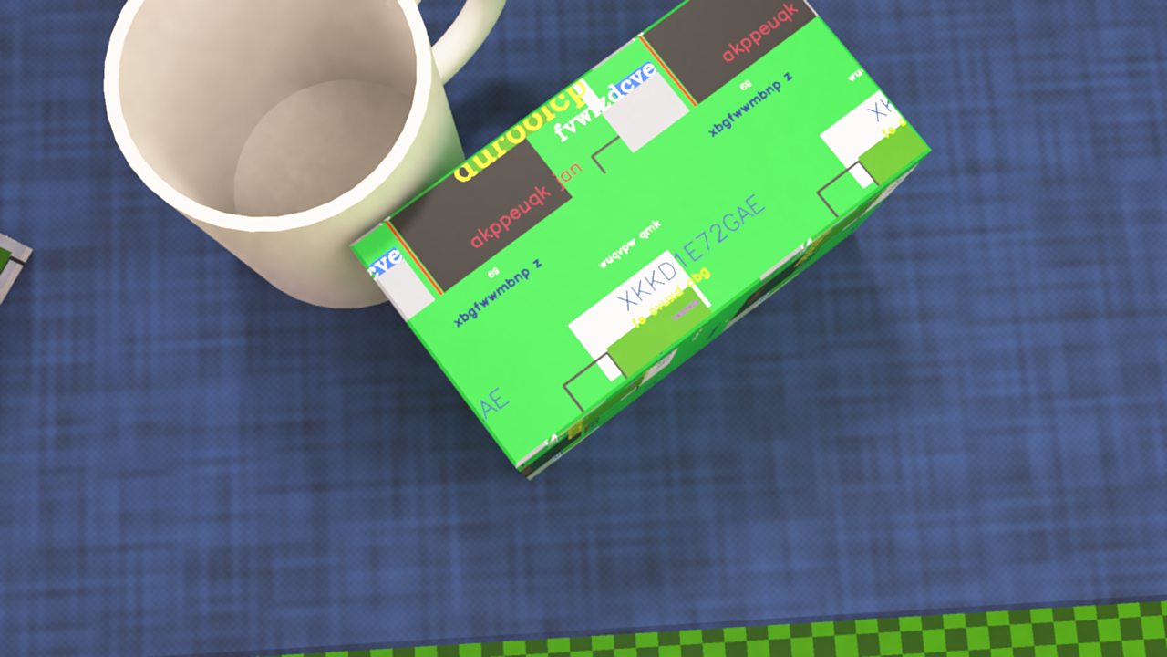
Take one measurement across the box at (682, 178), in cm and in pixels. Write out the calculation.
Actual size ≈ 11.9 cm
Opposite edges: (438, 363), (849, 52)
Size in the image = √((849 − 438)² + (363 − 52)²) = 515 px
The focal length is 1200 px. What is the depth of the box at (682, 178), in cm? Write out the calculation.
Depth = focal length × actual size ÷ size in the image = 1200 × 11.9 ÷ 515 = 27.7 cm
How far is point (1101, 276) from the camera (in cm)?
35.4
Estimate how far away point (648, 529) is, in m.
0.34
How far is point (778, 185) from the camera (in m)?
0.28
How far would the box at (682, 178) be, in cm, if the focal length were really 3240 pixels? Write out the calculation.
Depth = focal length × actual size ÷ size in the image = 3240 × 11.9 ÷ 515 = 74.9 cm
